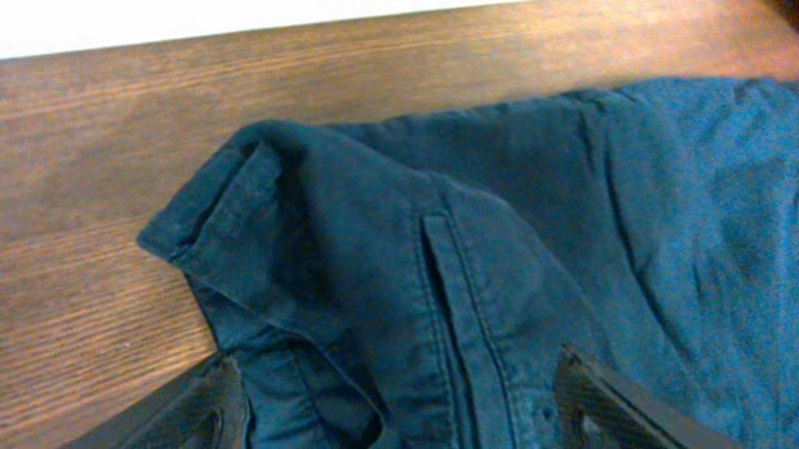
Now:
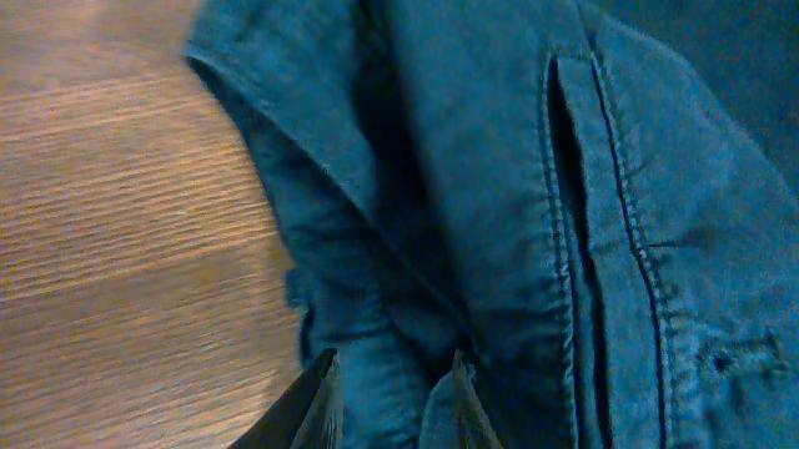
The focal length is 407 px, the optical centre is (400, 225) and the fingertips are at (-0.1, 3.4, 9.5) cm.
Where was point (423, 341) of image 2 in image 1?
[346, 426]
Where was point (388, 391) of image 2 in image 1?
out of view
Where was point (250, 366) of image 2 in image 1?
out of view
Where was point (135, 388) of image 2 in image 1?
out of view
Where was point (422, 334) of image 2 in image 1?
[345, 421]
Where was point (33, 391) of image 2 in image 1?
out of view
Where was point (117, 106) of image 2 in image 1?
[64, 255]
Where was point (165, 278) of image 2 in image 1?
[109, 409]
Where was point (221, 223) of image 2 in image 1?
[164, 350]
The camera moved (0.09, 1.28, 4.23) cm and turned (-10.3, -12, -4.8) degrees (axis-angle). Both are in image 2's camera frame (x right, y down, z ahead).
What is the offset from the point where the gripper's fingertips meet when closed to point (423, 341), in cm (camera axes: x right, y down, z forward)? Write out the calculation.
Same point in image 1: (346, 426)
Lens distortion: small
Without the rotation = (346, 426) rotated by (10.3, 12, 4.8) degrees = (420, 339)
Shift in x = 420 - 423 = -3 px, too small to triangulate
Depth by eye ≈ 12.9 cm
Right of the camera = (x - centre x) * depth / focal length = (423 - 400) * 12.9 / 407 = 0.7 cm
Down from the camera = (y - centre y) * depth / focal length = (341 - 225) * 12.9 / 407 = 3.7 cm
Offset = (right, down, depth) - fingertips = (0.7, 3.7, 12.9) - (-0.1, 3.4, 9.5) = (0.8, 0.3, 3.4) cm
If I closed now, would that point be between the fingertips? no
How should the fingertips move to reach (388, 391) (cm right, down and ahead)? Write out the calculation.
Same point in image 1: out of view, so can't triangulate
Depth by eye ≈ 12.7 cm
Right of the camera = (x - centre x) * depth / focal length = (388 - 400) * 12.7 / 407 = -0.4 cm
Down from the camera = (y - centre y) * depth / focal length = (391 - 225) * 12.7 / 407 = 5.2 cm
Offset = (right, down, depth) - fingertips = (-0.4, 5.2, 12.7) - (-0.1, 3.4, 9.5) = (-0.3, 1.8, 3.2) cm
If I closed now, would that point be between the fingertips? no
